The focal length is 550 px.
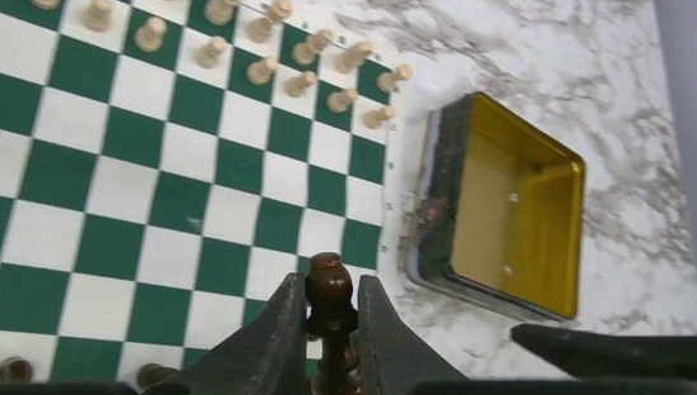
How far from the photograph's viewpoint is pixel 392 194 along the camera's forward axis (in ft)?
1.556

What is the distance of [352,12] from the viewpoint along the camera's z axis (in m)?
0.491

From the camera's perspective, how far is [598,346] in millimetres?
218

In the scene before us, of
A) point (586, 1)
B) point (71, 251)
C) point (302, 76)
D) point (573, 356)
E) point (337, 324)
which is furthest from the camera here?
point (586, 1)

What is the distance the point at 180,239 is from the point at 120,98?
0.328ft

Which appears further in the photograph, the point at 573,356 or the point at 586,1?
the point at 586,1

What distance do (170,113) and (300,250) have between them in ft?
0.440

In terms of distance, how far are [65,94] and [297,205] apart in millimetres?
171

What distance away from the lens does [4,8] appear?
33.4cm

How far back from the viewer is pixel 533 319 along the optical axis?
0.517 meters

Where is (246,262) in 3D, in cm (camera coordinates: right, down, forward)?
(-7.2, 4.6, 38.8)

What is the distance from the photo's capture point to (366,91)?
48.0cm

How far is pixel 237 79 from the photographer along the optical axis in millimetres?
412

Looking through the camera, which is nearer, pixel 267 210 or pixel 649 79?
pixel 267 210

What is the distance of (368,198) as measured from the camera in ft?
1.503

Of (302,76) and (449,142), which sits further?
(449,142)

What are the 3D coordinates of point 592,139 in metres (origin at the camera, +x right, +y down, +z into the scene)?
(0.303, -0.071, 0.672)

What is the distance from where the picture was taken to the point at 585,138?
66.3cm

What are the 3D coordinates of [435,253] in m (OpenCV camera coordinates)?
(0.070, 0.046, 0.438)

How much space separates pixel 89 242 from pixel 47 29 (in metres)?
0.135

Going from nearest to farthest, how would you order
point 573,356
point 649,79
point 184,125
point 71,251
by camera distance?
1. point 573,356
2. point 71,251
3. point 184,125
4. point 649,79

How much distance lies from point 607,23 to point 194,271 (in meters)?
0.664

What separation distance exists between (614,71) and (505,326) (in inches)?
16.52
